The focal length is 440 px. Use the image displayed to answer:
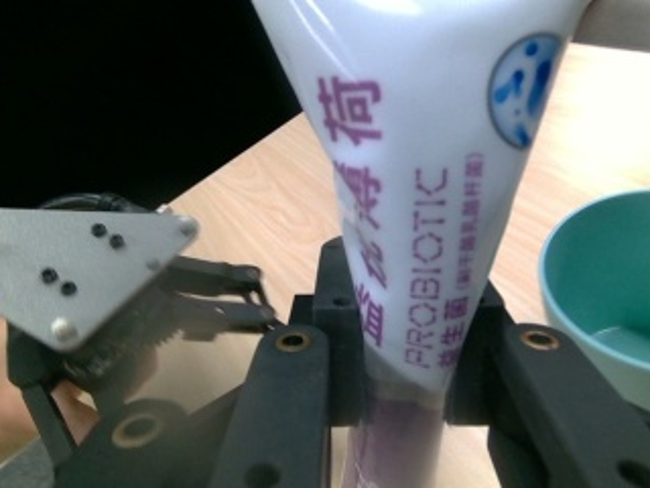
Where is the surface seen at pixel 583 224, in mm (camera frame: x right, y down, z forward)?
(115, -9, 188)

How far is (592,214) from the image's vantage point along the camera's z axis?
186mm

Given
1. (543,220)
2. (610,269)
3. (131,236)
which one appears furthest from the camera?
(543,220)

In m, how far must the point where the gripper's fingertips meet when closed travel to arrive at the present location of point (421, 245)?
0.058

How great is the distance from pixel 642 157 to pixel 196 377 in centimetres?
38.4

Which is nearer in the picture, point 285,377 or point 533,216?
point 285,377

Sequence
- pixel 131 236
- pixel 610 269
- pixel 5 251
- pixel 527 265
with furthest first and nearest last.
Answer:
pixel 527 265, pixel 610 269, pixel 131 236, pixel 5 251

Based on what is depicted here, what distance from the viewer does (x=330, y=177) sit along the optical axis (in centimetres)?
47.0

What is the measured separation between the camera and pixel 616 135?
13.58 inches

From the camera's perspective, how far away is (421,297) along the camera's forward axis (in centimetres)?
6.0

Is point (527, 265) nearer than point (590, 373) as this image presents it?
No

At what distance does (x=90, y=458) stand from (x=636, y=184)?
0.364 m

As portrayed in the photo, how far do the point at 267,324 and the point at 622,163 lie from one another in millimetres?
292

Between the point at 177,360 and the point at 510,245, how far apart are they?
0.924 feet

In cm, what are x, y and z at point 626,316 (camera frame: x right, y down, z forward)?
(16.1, 3.9, 22.5)

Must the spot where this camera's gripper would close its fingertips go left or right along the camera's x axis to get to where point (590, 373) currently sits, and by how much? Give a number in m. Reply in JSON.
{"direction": "right", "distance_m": 0.023}

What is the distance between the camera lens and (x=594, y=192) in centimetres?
31.7

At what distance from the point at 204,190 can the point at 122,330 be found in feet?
1.301

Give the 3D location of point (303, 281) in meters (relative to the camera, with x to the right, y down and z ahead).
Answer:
(-0.017, 0.032, 0.379)

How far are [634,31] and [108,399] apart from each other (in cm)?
193.2

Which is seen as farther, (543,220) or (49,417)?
(543,220)

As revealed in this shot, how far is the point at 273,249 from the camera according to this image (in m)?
0.427

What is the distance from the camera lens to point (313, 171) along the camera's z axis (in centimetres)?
49.0

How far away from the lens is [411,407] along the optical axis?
77mm

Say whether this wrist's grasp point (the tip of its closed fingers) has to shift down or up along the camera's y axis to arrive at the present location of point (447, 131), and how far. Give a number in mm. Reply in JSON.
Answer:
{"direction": "up", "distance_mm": 18}

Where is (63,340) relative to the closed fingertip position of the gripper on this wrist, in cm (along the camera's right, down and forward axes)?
(-10.6, 2.7, 4.7)

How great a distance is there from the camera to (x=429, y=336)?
0.065 meters
